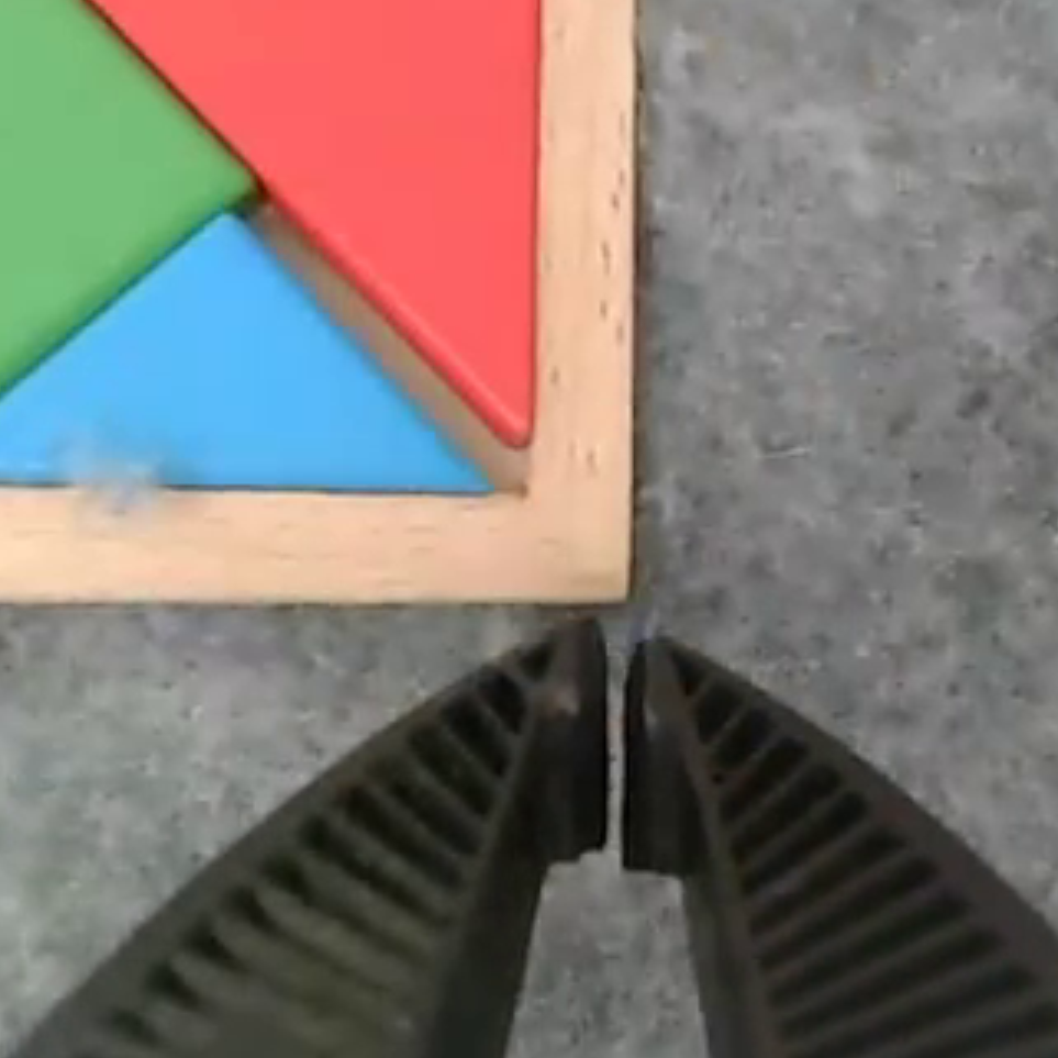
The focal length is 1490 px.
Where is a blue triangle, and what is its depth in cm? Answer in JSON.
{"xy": [212, 380], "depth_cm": 13.5}
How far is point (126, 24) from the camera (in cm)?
13.7
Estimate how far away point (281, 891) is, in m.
0.093
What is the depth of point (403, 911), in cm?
9.4
